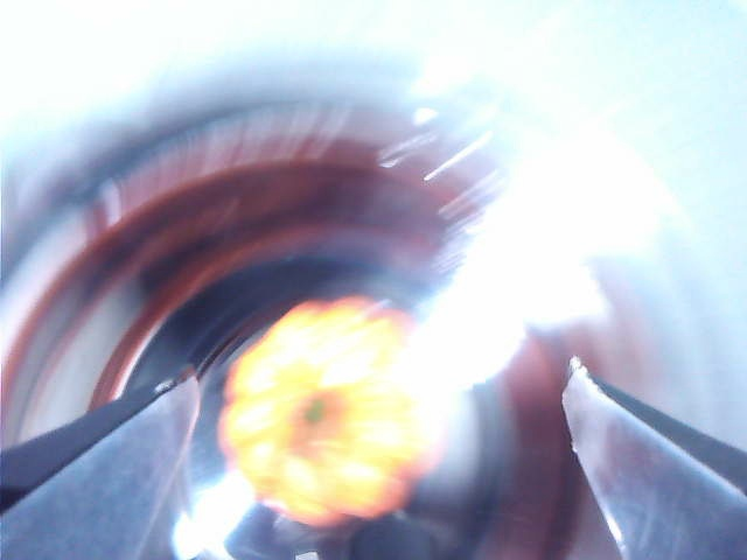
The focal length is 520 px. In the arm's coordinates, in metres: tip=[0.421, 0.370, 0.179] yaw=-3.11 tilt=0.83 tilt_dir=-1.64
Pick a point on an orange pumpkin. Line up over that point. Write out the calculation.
Orange pumpkin: at (314, 426)
Spot straight below the gripper: (363, 420)
Gap right in the image ≈ -0.017 m
Gap up in the image ≈ -0.002 m
Image right, in the arm's axes = (cos(yaw), sin(yaw)) = (cos(-3.11), sin(-3.11)) = (-1.000, -0.032)
Image up, in the arm's axes = (-sin(yaw), cos(yaw)) = (0.032, -1.000)
Move = gap right · image right + gap up · image up = -0.017 · (-1.000, -0.032) + (-0.002) · (0.032, -1.000) = (0.017, 0.003) m
New position = tip + move = (0.421, 0.370) + (0.017, 0.003) = (0.438, 0.373) m
Distance to move = √(0.017² + 0.003²) = 0.017 m
Lined up already (within 0.02 m)? 0.017 < 0.02, so yes
